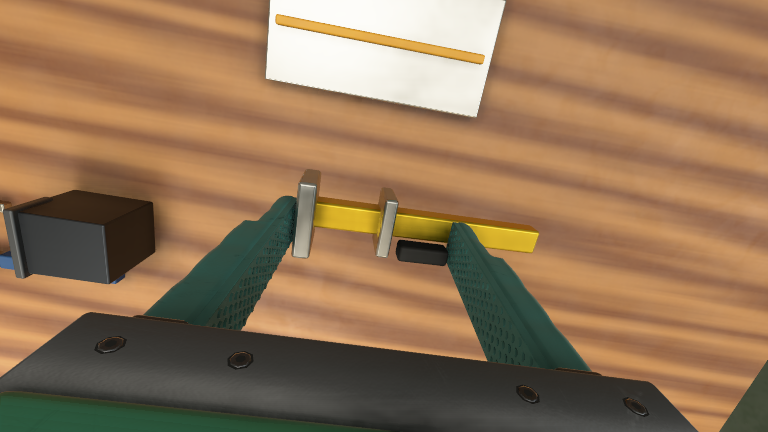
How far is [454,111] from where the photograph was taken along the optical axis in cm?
32.3

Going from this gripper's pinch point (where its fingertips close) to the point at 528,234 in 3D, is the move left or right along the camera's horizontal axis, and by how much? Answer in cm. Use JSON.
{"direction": "right", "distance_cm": 9.7}

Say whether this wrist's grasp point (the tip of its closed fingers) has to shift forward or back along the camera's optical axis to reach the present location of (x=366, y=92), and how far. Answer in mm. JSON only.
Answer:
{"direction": "forward", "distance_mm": 109}

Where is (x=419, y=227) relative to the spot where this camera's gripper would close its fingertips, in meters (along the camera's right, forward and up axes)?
(0.027, -0.001, 0.000)

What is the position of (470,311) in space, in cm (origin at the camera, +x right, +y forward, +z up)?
(3.9, 15.4, -4.3)

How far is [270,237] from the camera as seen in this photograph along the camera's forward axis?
14.6 centimetres

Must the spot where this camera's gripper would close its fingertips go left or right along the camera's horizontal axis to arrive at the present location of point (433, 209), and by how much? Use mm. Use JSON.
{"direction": "right", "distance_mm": 59}

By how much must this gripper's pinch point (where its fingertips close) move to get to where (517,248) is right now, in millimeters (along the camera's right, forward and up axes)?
(91, 11, -13)

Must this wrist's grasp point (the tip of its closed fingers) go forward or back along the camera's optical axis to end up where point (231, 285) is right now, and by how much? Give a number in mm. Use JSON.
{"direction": "back", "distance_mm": 100}

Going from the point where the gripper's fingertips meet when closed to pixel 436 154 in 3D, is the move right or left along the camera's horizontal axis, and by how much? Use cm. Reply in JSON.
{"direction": "right", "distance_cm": 5.9}

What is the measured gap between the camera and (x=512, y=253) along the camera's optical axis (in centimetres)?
38.6

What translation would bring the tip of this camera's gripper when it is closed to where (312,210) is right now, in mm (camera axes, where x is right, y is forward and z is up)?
(-32, -26, 10)

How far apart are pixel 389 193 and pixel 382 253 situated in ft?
0.115

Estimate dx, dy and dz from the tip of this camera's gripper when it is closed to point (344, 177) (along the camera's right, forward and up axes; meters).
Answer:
(-0.035, 0.147, 0.047)

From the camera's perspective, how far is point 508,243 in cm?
21.7

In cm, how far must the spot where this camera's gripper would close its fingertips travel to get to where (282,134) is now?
18.5

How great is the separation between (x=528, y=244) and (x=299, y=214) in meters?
0.143

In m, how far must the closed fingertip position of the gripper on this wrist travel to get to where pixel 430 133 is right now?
0.169

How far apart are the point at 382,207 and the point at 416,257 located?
35mm

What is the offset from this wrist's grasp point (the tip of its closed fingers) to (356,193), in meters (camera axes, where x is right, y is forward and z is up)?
(-0.023, 0.153, 0.031)
